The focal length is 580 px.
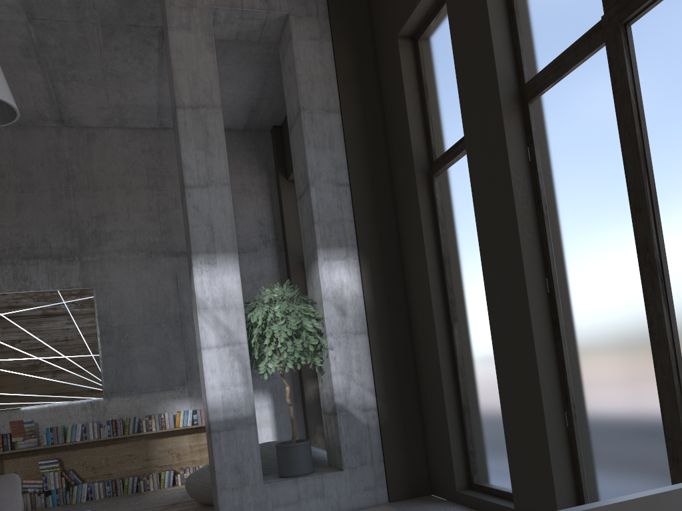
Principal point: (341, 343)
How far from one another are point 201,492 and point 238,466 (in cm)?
127

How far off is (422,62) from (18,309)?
5.92 metres

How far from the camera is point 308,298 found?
5.53m

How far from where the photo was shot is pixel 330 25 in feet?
18.8

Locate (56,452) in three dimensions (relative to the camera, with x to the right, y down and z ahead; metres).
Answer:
(-3.75, 1.44, 7.69)

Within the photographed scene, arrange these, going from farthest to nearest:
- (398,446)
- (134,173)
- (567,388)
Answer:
1. (134,173)
2. (398,446)
3. (567,388)

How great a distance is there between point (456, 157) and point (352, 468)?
114 inches

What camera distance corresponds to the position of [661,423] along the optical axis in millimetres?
3226

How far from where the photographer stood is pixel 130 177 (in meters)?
8.32

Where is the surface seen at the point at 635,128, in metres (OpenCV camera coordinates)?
(1.57, -1.15, 3.12)

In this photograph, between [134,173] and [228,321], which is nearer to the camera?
[228,321]

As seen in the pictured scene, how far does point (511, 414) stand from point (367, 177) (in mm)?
2770

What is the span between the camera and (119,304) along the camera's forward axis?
8114 millimetres

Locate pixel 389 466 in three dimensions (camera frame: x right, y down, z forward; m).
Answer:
(0.45, 1.15, 5.49)

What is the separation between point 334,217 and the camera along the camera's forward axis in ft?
18.2

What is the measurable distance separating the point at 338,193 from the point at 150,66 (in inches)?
125

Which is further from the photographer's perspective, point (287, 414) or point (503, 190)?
point (287, 414)

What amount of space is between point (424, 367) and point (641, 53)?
3069mm

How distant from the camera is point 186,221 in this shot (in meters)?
5.23

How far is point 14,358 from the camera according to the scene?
7.61m

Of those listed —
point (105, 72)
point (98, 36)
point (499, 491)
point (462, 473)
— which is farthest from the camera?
point (105, 72)

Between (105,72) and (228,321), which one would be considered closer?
(228,321)

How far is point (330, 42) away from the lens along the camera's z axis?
5705mm
